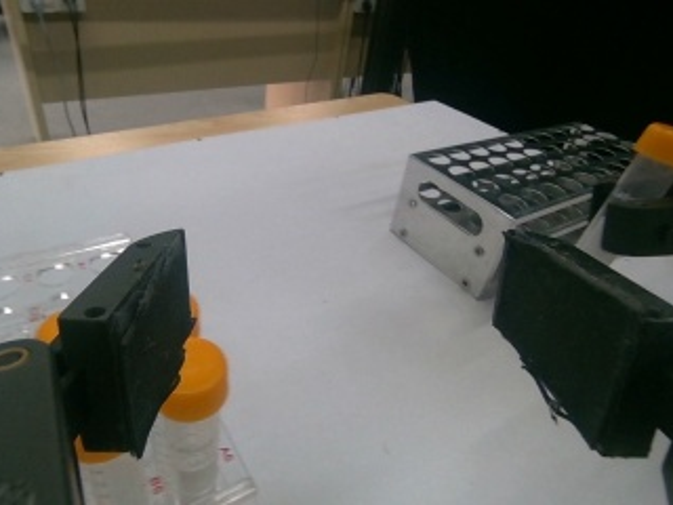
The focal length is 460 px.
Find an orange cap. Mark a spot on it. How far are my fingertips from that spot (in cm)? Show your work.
Where the fingertips would meet: pixel (336, 260), depth ≈ 11.2 cm
Orange cap: pixel (196, 400), depth ≈ 11.7 cm
Forward = object depth - fingertip depth = 11.7 - 11.2 = 0.5 cm
Right of the fingertips ≈ -3.5 cm
Down from the fingertips ≈ 3.6 cm
Straight-line distance = √(forward² + right² + down²) = √(0.5² + (-3.5)² + 3.6²) = 5.0 cm
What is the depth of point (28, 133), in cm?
202.1
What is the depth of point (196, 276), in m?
0.335
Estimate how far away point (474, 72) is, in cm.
133.6
